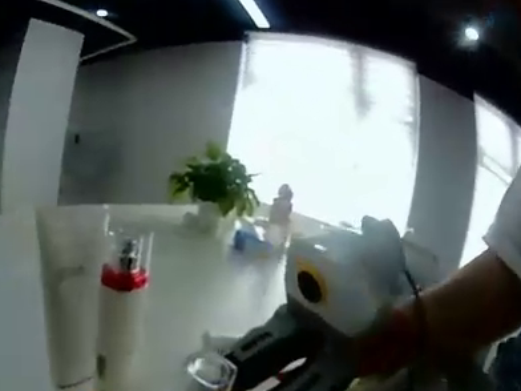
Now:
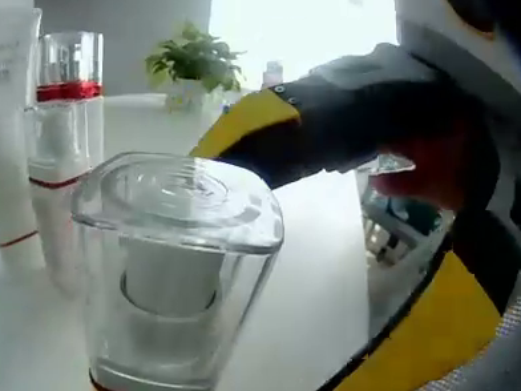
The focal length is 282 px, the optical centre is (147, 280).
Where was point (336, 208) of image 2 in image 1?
hidden
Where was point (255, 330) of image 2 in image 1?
out of view
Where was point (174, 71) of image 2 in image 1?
[194, 191]
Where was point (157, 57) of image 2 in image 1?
[179, 176]
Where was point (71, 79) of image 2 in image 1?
[127, 269]
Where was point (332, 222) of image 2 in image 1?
hidden
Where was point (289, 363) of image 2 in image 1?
out of view
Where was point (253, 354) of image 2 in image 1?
out of view
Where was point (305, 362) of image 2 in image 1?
out of view
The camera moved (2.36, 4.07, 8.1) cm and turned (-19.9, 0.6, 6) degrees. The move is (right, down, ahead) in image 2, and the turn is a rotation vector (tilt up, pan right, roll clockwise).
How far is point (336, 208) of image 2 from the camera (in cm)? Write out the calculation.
Same point in image 1: hidden, so can't triangulate
Depth by eye: about 34.3 cm
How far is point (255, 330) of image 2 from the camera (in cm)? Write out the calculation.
Same point in image 1: out of view, so can't triangulate
Depth by eye: about 17.3 cm
